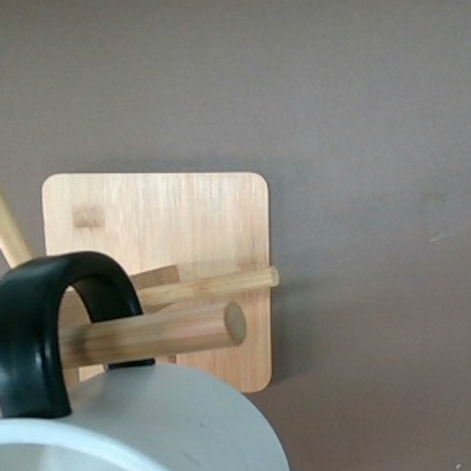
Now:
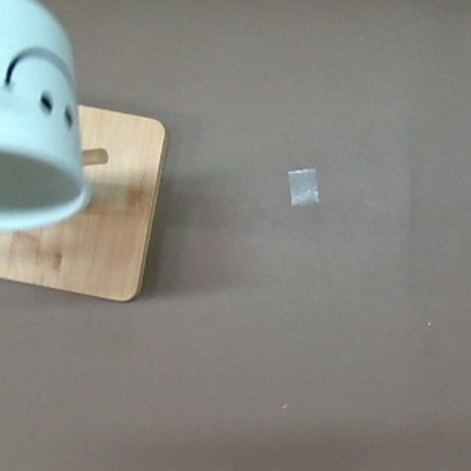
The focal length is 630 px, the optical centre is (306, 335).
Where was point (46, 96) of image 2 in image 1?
moved
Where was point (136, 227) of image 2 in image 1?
[255, 311]
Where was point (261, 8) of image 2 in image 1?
[351, 9]
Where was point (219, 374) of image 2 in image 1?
[382, 447]
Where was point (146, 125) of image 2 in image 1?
[243, 182]
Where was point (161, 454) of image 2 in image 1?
out of view
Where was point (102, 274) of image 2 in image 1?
[228, 366]
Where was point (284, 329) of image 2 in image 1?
[446, 382]
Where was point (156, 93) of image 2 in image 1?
[244, 139]
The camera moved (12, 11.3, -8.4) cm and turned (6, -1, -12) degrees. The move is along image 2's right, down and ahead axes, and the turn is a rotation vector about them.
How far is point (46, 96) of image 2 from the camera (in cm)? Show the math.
In image 1: it moved, so can't triangulate
Depth by eye ≈ 28.8 cm
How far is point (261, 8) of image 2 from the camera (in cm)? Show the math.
In image 1: (351, 9)
Lens distortion: small
Without the rotation = (351, 9) rotated by (-6, 1, 12) degrees = (417, 104)
Parallax in x = 417 − 261 = 156 px
Pixels from centre = 417 − 306 = 111 px
Depth = (focal length × move right − pixels from centre × move ahead) / parallax = (630 × 12 − 111 × (-8.4)) / 156 = (7560 − (-932.4)) / 156 = 8492.4 / 156 = 54.4 cm
